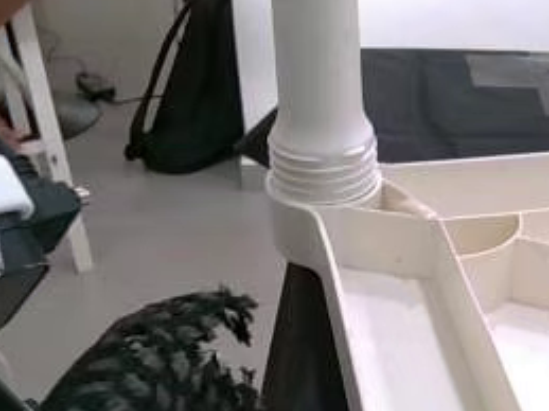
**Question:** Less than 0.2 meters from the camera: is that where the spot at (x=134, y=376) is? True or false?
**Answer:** True.

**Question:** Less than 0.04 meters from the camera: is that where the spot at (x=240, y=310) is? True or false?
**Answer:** False.

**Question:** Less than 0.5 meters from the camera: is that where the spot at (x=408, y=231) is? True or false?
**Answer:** True.

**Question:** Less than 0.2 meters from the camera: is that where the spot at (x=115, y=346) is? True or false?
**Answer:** True.

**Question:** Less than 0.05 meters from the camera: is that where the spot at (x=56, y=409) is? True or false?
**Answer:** False.

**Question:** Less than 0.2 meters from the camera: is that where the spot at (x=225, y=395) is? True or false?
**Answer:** True.

